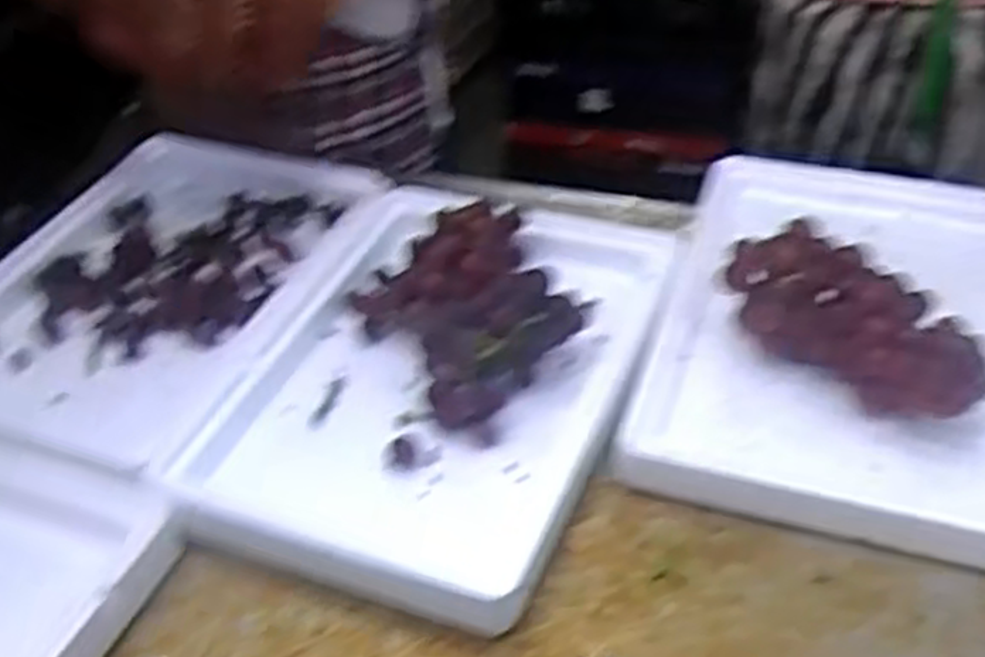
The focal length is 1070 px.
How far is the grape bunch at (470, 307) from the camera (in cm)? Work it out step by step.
Edges: (352, 290), (494, 441)
Physical size ≈ 17.7 cm
Apparent size = √((494 − 352)² + (441 − 290)²) = 207 px
Depth = focal length × physical size ÷ apparent size = 1070 × 17.7 ÷ 207 = 91.5 cm
